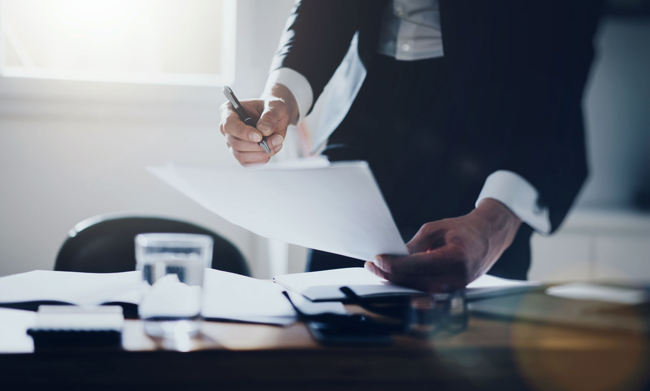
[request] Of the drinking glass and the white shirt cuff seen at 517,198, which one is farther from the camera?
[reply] The white shirt cuff sits farther back.
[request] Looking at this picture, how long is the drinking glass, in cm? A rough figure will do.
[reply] About 10 cm, I think.
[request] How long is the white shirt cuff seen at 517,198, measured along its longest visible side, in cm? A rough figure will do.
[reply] 11 cm, roughly.
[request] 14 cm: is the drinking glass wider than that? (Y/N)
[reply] N
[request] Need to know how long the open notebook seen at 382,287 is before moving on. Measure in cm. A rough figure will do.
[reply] That's around 33 cm.
